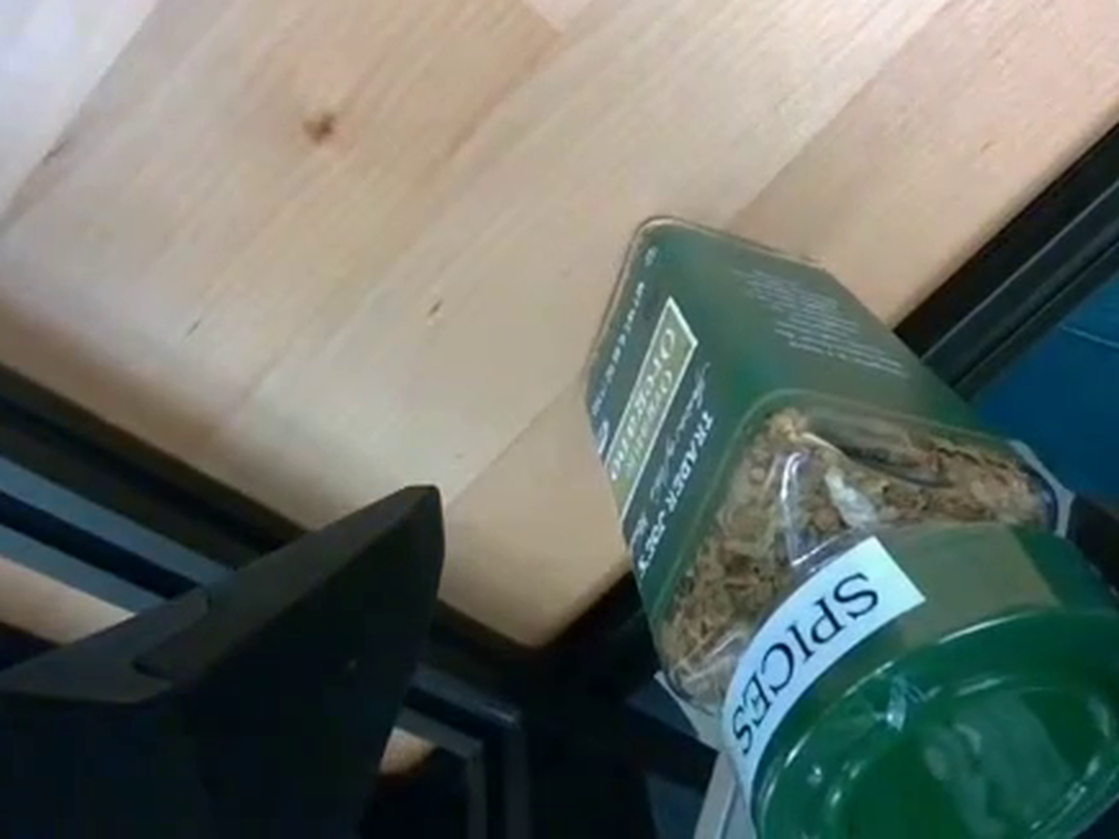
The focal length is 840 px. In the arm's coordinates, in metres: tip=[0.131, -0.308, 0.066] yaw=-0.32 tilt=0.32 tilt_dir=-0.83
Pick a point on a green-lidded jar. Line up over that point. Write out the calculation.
Green-lidded jar: at (860, 531)
Where the gripper would land: (735, 530)
Gap right in the image ≈ 0.004 m
Gap up in the image ≈ 0.016 m
Image right, in the arm's axes = (cos(yaw), sin(yaw)) = (cos(-0.32), sin(-0.32)) = (0.949, -0.315)
Image up, in the arm's axes = (-sin(yaw), cos(yaw)) = (0.315, 0.949)
Move = gap right × image right + gap up × image up = 0.004 × (0.949, -0.315) + 0.016 × (0.315, 0.949) = (0.009, 0.014) m
New position = tip + move = (0.131, -0.308) + (0.009, 0.014) = (0.140, -0.294) m
Distance to move = √(0.009² + 0.014²) = 0.017 m
Already lined up (within 0.02 m)? 0.017 < 0.02, so yes
